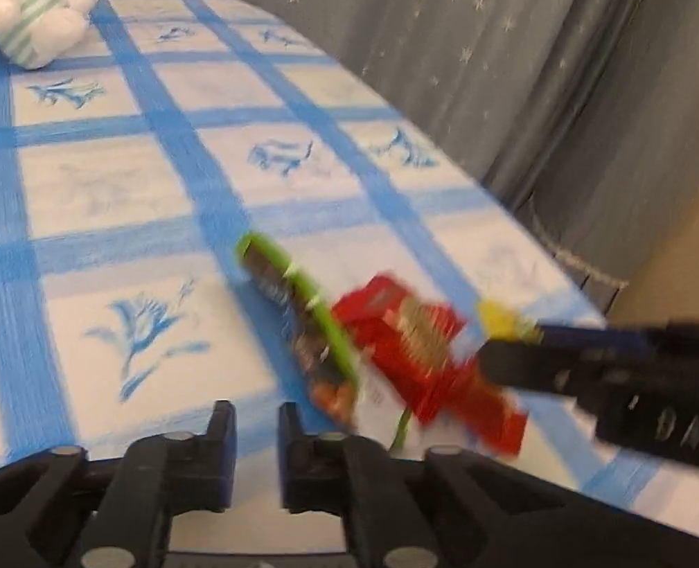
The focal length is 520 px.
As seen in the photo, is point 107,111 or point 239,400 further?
point 107,111

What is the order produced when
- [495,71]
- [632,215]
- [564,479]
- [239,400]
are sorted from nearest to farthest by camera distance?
[239,400]
[564,479]
[495,71]
[632,215]

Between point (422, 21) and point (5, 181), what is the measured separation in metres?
0.895

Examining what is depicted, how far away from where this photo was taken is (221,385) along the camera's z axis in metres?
0.206

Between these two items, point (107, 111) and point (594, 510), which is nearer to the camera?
point (594, 510)

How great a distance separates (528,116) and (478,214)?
981 millimetres

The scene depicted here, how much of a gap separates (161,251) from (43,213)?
6.7 cm

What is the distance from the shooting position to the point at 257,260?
0.227 meters

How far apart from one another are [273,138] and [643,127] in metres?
0.986

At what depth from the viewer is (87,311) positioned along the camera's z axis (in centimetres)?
20.4

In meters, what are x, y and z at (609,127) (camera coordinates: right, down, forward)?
(0.615, -0.352, 1.050)

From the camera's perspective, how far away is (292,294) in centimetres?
22.1

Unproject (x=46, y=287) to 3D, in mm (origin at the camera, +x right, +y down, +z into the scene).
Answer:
(-135, 2, 203)

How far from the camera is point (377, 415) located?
0.218 m

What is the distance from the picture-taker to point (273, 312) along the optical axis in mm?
244

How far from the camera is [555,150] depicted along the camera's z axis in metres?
1.247

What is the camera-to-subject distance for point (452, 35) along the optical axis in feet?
3.124

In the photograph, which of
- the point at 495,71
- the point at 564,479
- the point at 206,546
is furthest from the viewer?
the point at 495,71

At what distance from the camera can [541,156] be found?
1283 mm

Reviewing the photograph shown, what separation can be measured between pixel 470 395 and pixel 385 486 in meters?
0.149

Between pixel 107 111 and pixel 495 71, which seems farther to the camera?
pixel 495 71

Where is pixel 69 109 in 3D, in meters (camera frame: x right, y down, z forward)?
(-0.186, -0.121, 0.301)

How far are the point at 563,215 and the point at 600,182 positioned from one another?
142mm
